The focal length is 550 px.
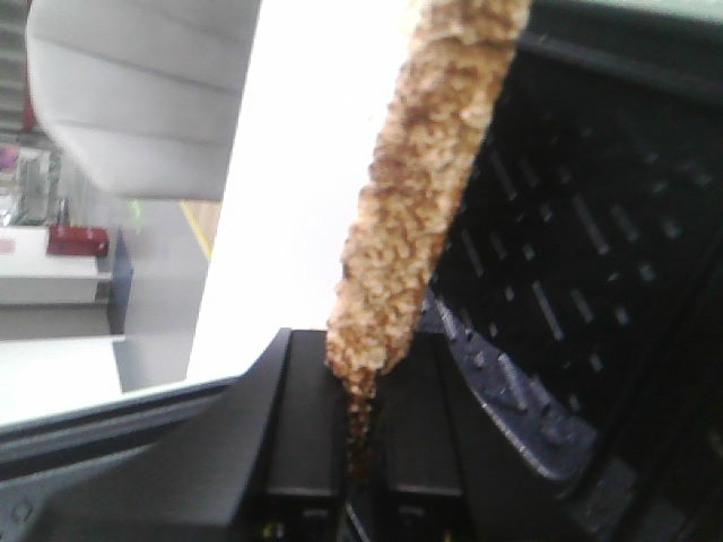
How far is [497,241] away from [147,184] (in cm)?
109.9

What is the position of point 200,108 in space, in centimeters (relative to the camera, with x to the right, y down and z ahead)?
(-35.5, -30.0, 122.0)

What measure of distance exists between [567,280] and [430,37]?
9.7 cm

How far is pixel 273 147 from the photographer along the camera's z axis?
47.2 centimetres

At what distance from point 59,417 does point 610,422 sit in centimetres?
17.3

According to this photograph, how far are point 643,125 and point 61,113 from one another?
121.7cm

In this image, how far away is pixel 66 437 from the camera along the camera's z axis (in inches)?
7.24

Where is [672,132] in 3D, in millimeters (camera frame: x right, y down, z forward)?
(72, -26, 129)

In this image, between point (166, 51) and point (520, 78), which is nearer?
point (520, 78)

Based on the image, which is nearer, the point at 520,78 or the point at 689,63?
the point at 689,63

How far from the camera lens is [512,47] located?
0.077 meters

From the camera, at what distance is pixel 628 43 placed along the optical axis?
0.138m

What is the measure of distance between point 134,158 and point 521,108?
1.122m

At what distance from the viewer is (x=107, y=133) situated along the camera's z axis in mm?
1150

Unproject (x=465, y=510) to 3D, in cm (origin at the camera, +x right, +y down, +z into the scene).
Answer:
(1.3, 3.3, 6.9)

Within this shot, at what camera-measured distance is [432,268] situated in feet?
0.291

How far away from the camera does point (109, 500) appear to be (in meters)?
0.062

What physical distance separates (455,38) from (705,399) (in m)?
0.098

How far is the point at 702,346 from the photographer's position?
0.400 feet

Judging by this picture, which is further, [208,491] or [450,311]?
[450,311]

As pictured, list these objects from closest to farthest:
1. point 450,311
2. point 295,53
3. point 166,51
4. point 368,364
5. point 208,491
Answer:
point 208,491, point 368,364, point 450,311, point 295,53, point 166,51

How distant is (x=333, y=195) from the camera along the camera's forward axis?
0.378 metres

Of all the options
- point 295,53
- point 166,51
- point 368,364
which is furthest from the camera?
point 166,51
